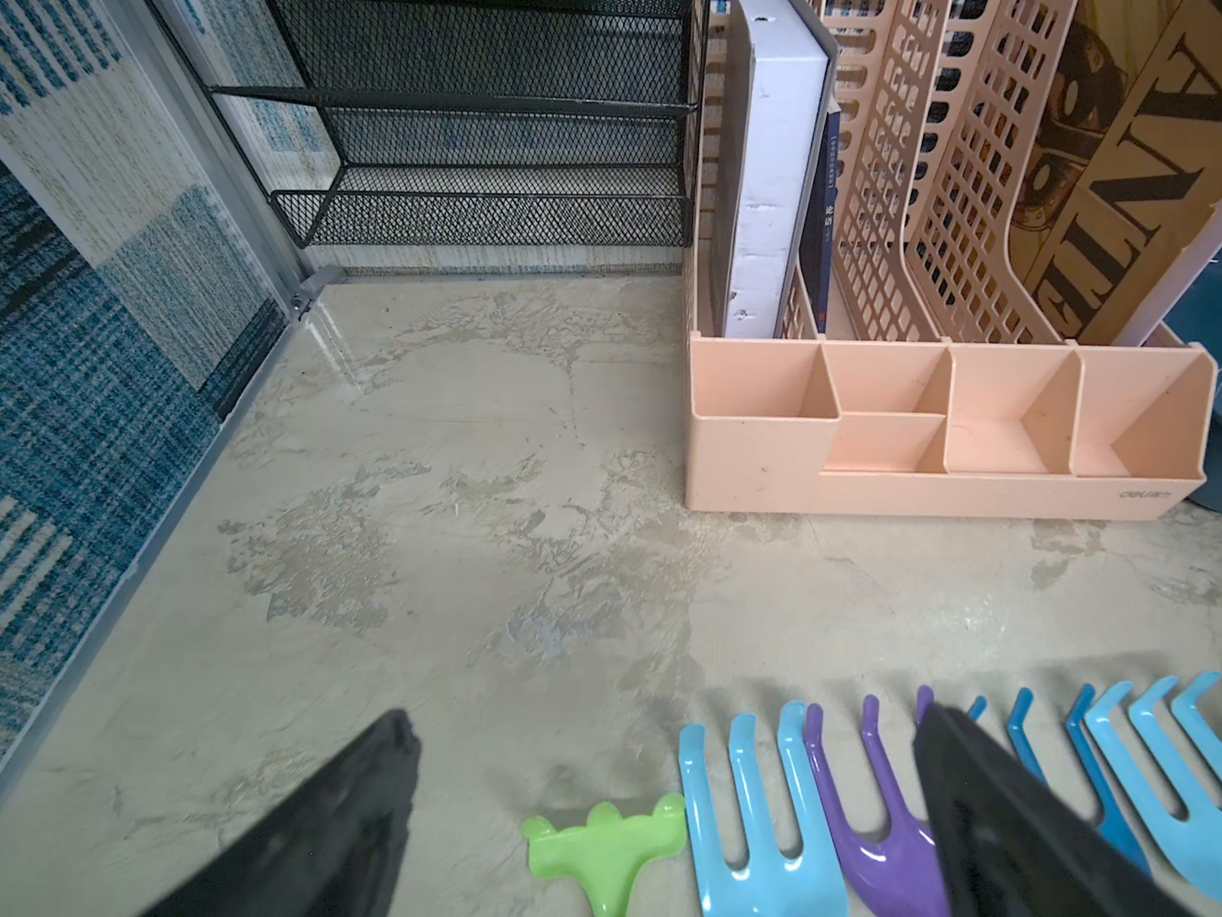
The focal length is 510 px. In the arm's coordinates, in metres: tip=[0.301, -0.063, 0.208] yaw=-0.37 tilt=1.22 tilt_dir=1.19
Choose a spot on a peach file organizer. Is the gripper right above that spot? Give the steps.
Peach file organizer: at (1036, 418)
Where the gripper would land: (664, 869)
Error right in the picture ≈ 0.250 m
Error up in the picture ≈ 0.221 m
Picture right, in the arm's axes = (cos(yaw), sin(yaw)) = (cos(-0.37), sin(-0.37)) = (0.932, -0.362)
Picture up, in the arm's axes = (-sin(yaw), cos(yaw)) = (0.362, 0.932)
Move = error right × picture right + error up × picture up = 0.250 × (0.932, -0.362) + 0.221 × (0.362, 0.932) = (0.313, 0.115) m
New position = tip + move = (0.301, -0.063) + (0.313, 0.115) = (0.614, 0.052) m
Distance to move = √(0.313² + 0.115²) = 0.333 m
Lined up (within 0.02 m)? 0.333 ≥ 0.02, so no
